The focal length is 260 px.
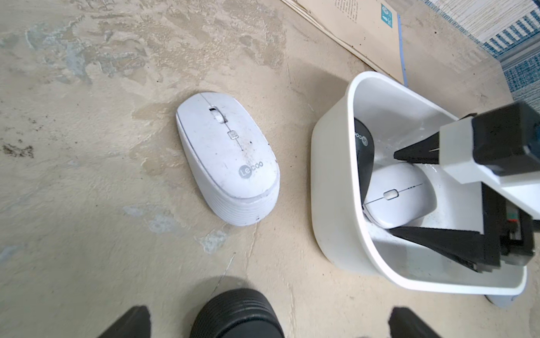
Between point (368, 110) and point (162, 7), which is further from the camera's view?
point (368, 110)

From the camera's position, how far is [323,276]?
0.21 m

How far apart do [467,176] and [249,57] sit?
199mm

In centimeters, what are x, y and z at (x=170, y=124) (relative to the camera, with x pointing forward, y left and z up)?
(19.2, 7.2, 3.0)

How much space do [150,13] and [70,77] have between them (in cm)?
8.2

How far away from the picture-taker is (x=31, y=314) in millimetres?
127

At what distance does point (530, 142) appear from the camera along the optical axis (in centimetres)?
14.3

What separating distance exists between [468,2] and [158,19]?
67.6 cm

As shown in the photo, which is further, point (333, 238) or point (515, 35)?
point (515, 35)

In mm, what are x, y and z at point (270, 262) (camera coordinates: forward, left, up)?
(197, -1, -66)

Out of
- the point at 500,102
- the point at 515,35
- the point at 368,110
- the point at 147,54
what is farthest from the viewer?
the point at 515,35

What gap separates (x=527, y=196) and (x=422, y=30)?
1.349 feet

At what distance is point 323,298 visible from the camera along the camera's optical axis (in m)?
0.21

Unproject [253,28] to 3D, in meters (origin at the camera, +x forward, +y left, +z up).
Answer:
(0.263, 0.016, 0.131)

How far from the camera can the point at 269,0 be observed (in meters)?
0.29

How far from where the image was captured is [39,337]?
0.13 m

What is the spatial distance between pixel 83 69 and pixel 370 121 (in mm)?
249

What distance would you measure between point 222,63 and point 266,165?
105mm

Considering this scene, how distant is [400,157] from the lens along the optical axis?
0.27 meters

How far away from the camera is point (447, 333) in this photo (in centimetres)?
26.9

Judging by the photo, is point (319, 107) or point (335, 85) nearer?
point (319, 107)

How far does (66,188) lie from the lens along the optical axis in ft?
0.49

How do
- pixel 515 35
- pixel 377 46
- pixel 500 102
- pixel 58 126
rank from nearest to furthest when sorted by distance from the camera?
1. pixel 58 126
2. pixel 377 46
3. pixel 500 102
4. pixel 515 35
